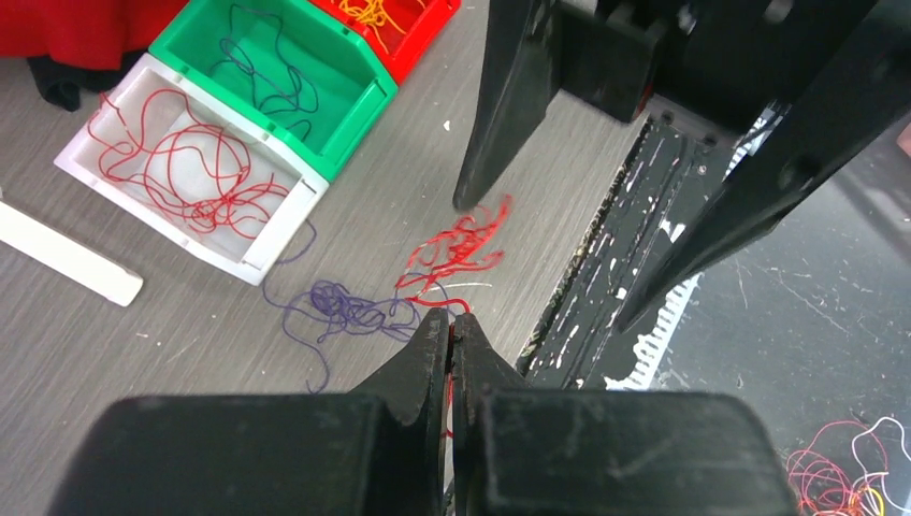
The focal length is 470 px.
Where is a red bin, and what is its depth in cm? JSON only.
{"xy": [403, 53], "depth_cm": 46.2}
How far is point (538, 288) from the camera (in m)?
0.500
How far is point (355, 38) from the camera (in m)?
0.419
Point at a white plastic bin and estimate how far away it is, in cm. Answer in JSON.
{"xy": [121, 163], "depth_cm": 41.7}
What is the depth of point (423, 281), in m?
0.484
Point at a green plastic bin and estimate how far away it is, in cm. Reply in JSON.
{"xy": [266, 53], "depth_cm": 48.2}
